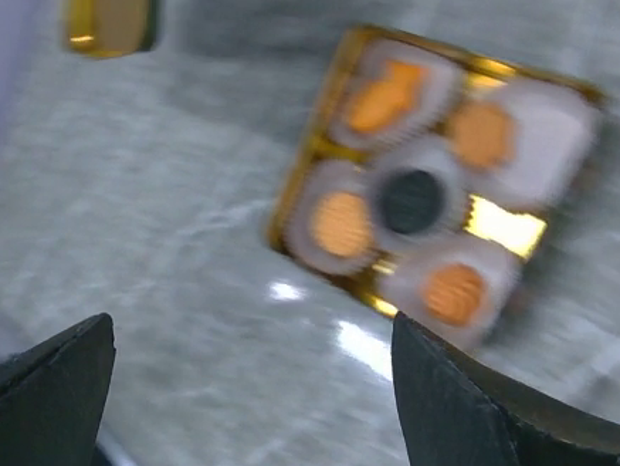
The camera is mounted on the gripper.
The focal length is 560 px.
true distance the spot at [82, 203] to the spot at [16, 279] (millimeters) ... 149
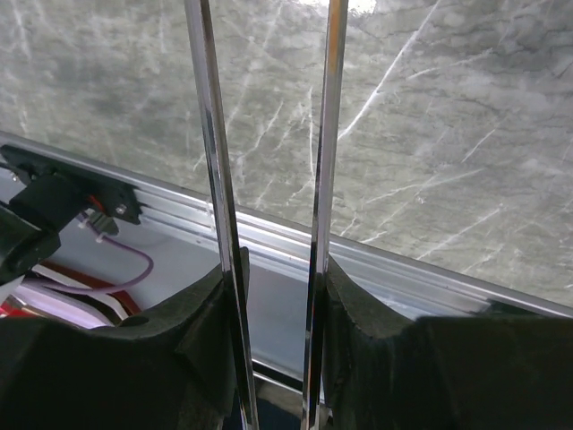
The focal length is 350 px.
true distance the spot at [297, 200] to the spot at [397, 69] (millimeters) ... 151
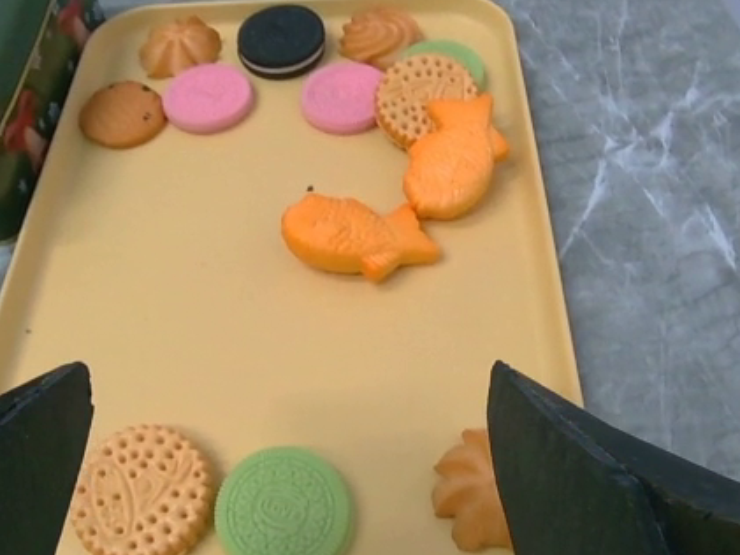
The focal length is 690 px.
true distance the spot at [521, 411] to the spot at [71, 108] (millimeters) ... 286
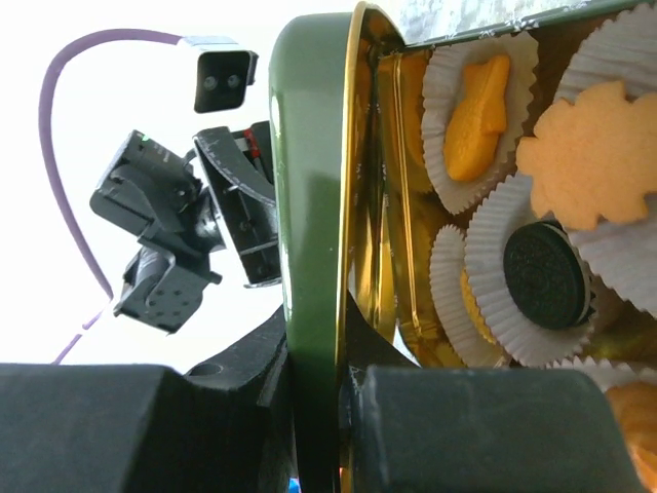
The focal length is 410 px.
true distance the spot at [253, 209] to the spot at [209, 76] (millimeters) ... 93
